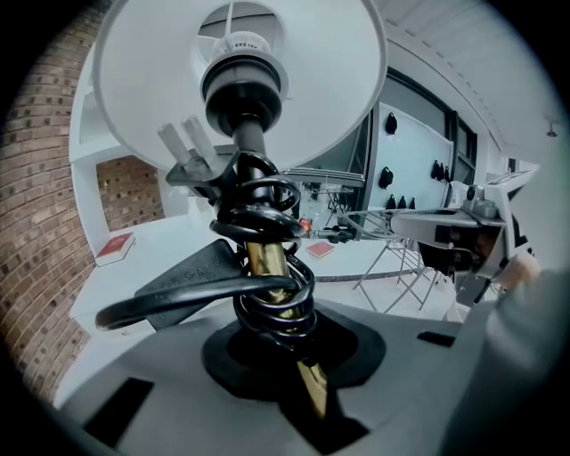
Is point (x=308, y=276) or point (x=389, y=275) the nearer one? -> point (x=308, y=276)
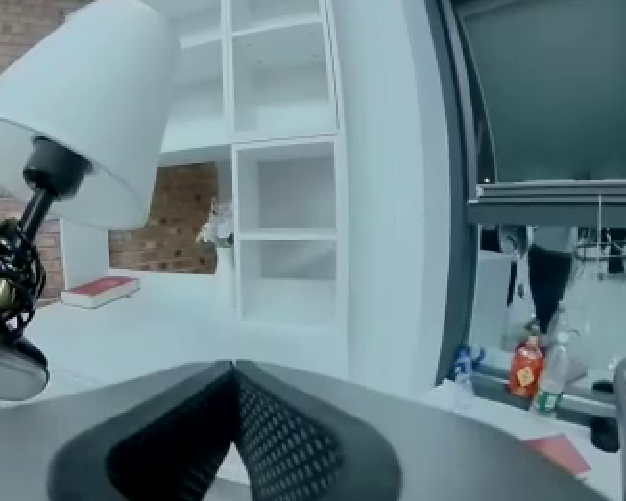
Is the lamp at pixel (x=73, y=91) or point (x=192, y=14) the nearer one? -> lamp at pixel (x=73, y=91)
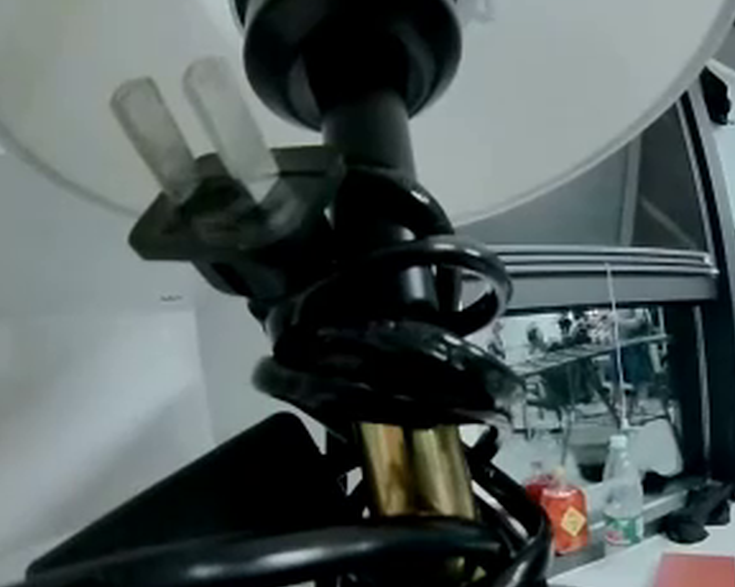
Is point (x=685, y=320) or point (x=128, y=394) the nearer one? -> point (x=128, y=394)
